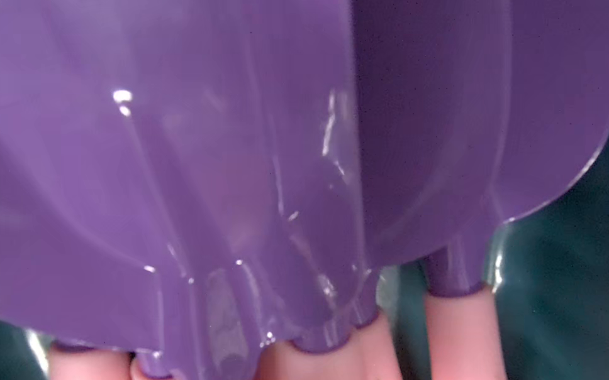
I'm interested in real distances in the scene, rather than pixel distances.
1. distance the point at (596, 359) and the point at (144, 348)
102 millimetres
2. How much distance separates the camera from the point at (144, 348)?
78 millimetres
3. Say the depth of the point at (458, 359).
95 millimetres
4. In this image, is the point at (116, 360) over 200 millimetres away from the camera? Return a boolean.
false
